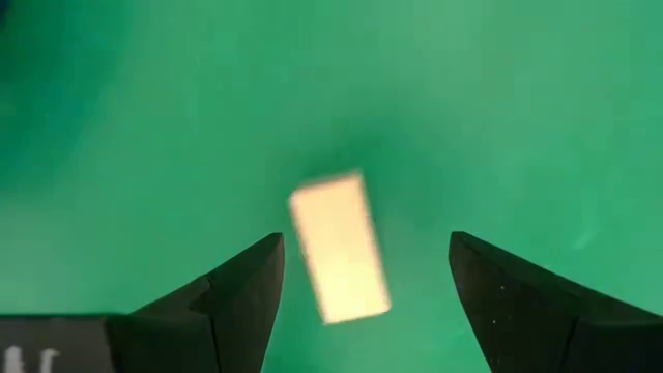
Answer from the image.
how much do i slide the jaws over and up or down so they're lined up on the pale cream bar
Left 0.8 cm, down 1.9 cm.
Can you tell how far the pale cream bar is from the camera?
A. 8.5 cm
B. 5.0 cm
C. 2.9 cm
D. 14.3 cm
D.
